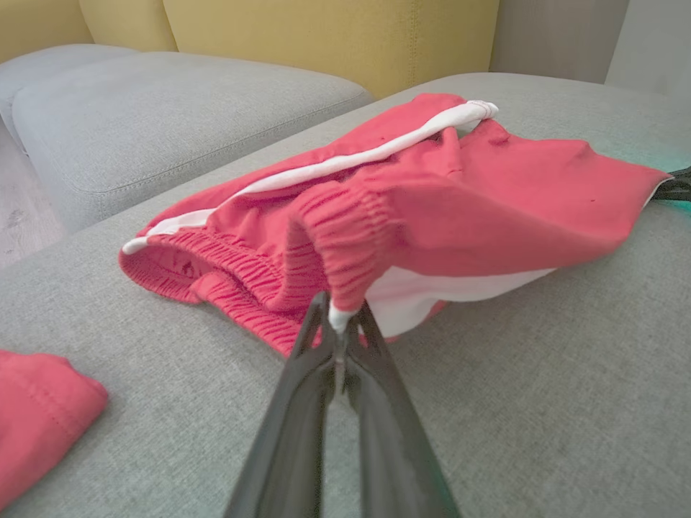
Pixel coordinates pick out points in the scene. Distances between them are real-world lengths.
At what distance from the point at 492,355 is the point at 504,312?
2.6cm

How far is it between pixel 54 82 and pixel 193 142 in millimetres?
795

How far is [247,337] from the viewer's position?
6.60 inches

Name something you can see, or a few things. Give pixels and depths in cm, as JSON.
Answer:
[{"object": "yellow backrest", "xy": [323, 36], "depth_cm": 77.8}]

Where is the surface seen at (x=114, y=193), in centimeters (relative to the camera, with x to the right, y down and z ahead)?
(-29.7, -8.5, 44.5)

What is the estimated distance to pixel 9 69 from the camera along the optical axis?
1469mm

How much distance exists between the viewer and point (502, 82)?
537 millimetres

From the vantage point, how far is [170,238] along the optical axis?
17.3 cm

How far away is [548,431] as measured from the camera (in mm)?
120

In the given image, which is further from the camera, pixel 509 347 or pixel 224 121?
pixel 224 121

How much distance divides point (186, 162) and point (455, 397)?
479 mm

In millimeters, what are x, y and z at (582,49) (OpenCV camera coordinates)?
(489, -433, 732)

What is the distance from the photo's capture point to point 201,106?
0.580 metres

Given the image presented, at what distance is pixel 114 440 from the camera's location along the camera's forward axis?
13.3cm

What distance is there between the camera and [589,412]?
12.3 centimetres

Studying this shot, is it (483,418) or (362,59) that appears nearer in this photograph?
(483,418)

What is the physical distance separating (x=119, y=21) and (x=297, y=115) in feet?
5.324

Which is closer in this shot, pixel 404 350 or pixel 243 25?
pixel 404 350
